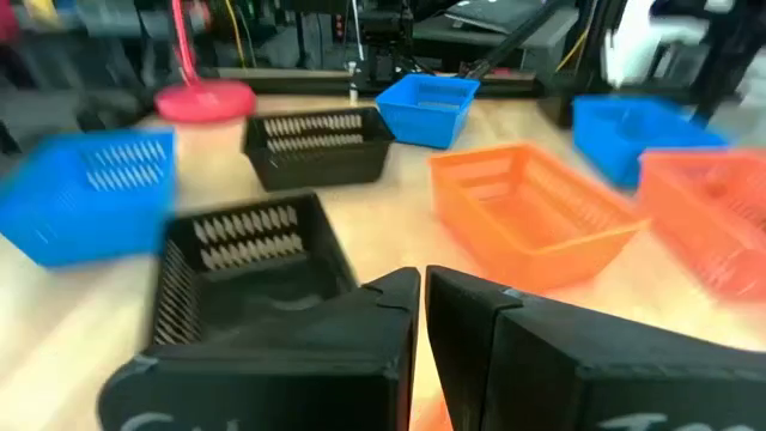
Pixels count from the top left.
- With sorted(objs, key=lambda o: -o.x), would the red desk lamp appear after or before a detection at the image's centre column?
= after
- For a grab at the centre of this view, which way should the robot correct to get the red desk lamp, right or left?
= left
